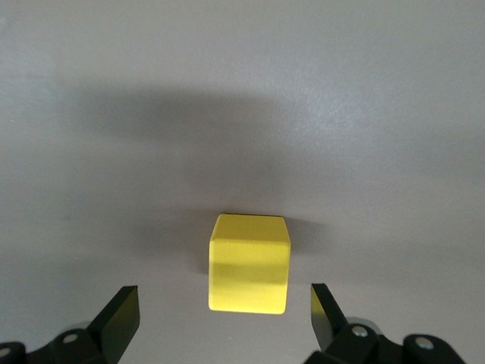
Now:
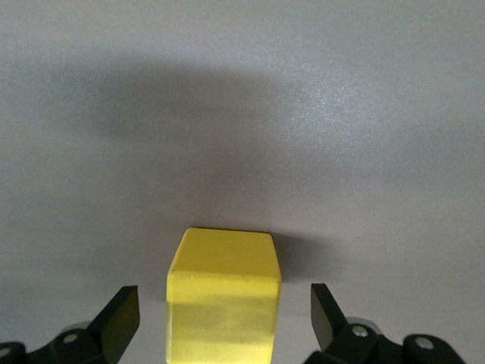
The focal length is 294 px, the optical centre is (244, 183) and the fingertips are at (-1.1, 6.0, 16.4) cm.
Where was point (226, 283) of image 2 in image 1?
[251, 246]
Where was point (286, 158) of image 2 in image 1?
[292, 158]
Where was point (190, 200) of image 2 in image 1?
[221, 192]
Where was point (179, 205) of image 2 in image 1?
[212, 196]
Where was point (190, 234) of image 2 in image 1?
[222, 218]
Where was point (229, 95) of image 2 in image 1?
[244, 113]
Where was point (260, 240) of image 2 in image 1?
[275, 221]
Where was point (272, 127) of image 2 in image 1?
[281, 136]
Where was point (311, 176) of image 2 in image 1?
[313, 171]
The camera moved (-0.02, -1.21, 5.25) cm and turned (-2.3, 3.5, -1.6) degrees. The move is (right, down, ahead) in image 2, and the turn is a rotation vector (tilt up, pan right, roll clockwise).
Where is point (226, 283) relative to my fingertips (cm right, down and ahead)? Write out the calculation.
Same point in image 1: (251, 246)
Lens distortion: small
Without the rotation = (251, 246) rotated by (2.3, -3.5, 1.6) degrees = (231, 234)
Shift in y = 234 - 283 = -49 px
Pixels from centre = 234 - 183 = 51 px
Depth = (focal length × move down - pixels from centre × move ahead) / shift = (294 × (-1.21) - 51 × 5.25) / (-49) = (-355.74 - 267.75) / (-49) = -623.49 / (-49) = 12.7 cm
Right of the camera = (x - centre x) × depth / focal length = (226 - 244) × 12.7 / 294 = -0.8 cm
Down from the camera = (y - centre y) × depth / focal length = (283 - 183) × 12.7 / 294 = 4.3 cm
From the fingertips = (right, down, depth) - fingertips = (-0.8, 4.3, 12.7) - (-1.1, 6.0, 16.4) = (0.3, -1.7, -3.7) cm
Is that point where the fingertips would close? no
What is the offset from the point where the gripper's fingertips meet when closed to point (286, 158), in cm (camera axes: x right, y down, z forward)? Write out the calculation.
Same point in image 1: (292, 158)
Lens distortion: small
Without the rotation = (292, 158) rotated by (2.3, -3.5, 1.6) degrees = (275, 147)
Shift in x = 275 - 286 = -11 px
Pixels from centre = 275 - 244 = 31 px
Depth = (focal length × move right - pixels from centre × move ahead) / shift = (294 × (-0.02) - 31 × 5.25) / (-11) = (-5.88 - 162.75) / (-11) = -168.63 / (-11) = 15.3 cm
Right of the camera = (x - centre x) × depth / focal length = (286 - 244) × 15.3 / 294 = 2.2 cm
Down from the camera = (y - centre y) × depth / focal length = (158 - 183) × 15.3 / 294 = -1.3 cm
From the fingertips = (right, down, depth) - fingertips = (2.2, -1.3, 15.3) - (-1.1, 6.0, 16.4) = (3.3, -7.3, -1.1) cm
Is that point where the fingertips would close? no
